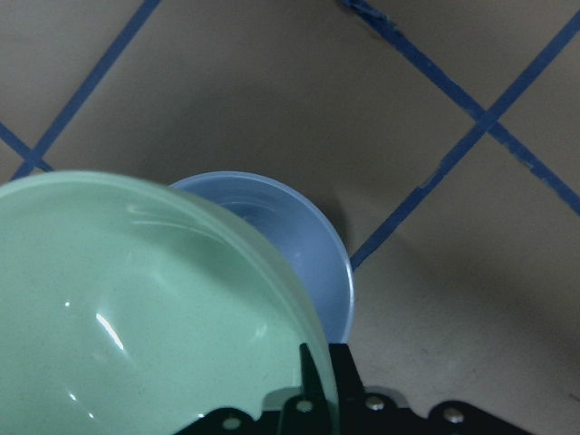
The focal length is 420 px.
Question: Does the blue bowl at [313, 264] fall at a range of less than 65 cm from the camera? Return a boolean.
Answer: True

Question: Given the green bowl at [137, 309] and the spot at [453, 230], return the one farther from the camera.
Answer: The spot at [453, 230]

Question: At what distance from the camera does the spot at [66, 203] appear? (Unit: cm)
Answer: Approximately 17.3 cm

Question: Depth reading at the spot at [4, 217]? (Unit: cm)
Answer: Approximately 17.2 cm

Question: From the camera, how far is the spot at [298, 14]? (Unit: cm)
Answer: Approximately 29.7 cm

